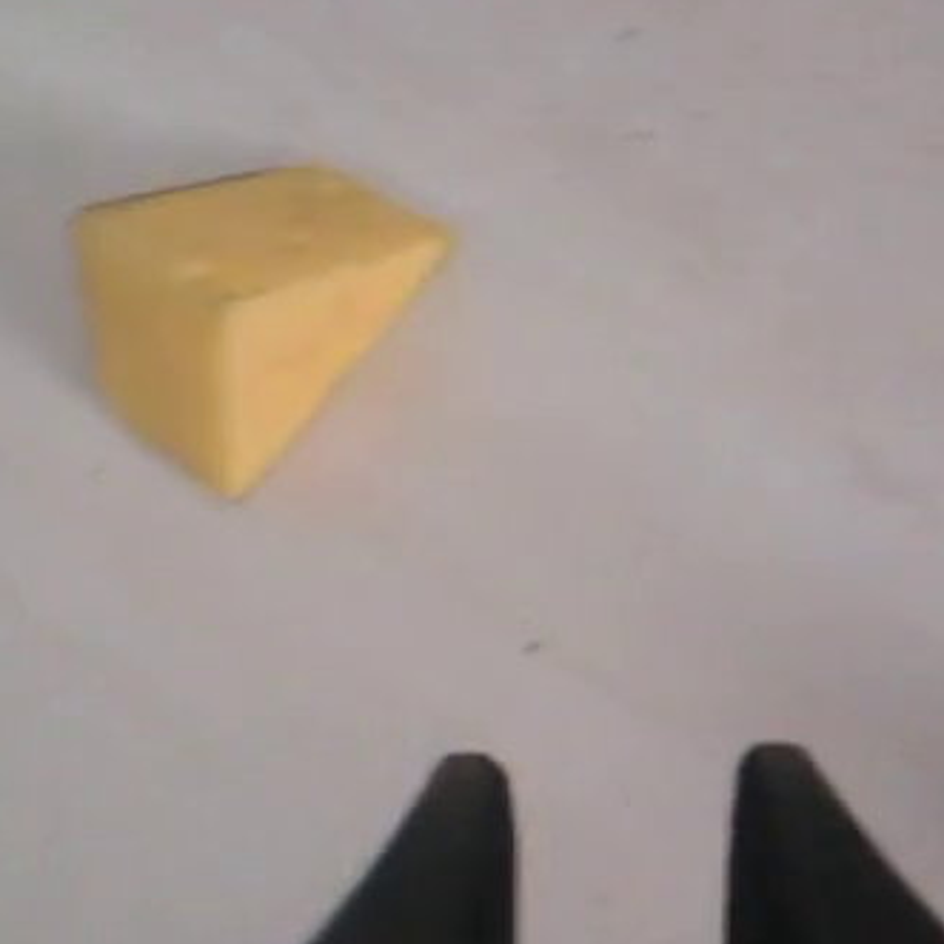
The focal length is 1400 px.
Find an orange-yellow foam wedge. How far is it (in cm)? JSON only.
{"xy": [246, 309], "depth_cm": 23.5}
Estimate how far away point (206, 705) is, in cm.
24.6
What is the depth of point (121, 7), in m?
0.327
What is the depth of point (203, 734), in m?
0.244
